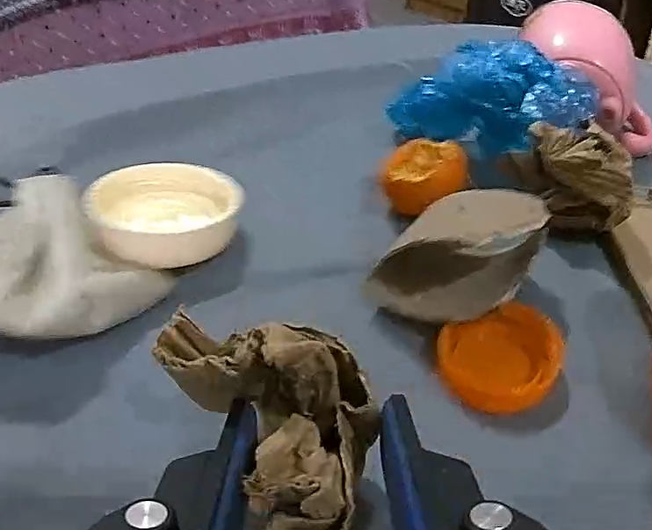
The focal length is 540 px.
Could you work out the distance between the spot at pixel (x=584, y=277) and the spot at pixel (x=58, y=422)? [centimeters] 20.1 cm
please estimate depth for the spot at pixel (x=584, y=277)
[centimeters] 20.4 cm
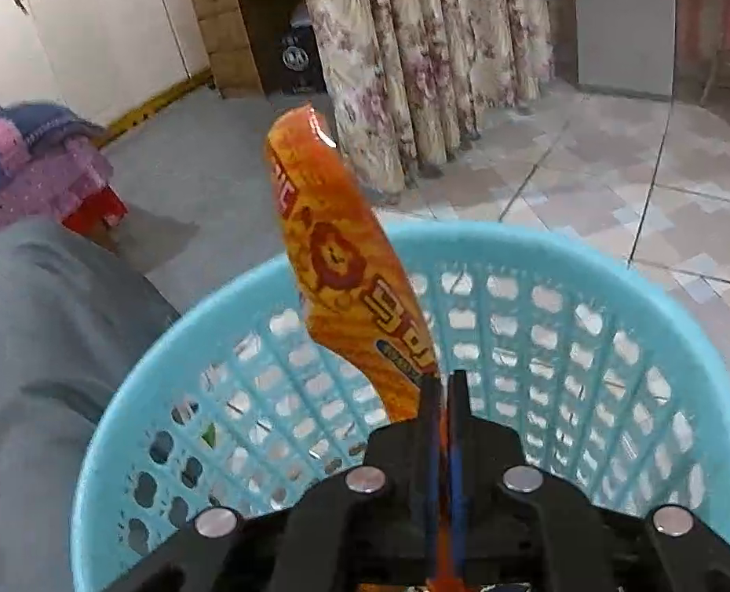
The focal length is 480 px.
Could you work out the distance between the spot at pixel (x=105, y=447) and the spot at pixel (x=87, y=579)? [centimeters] 6.1 cm
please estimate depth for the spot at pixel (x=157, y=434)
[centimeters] 20.9 cm
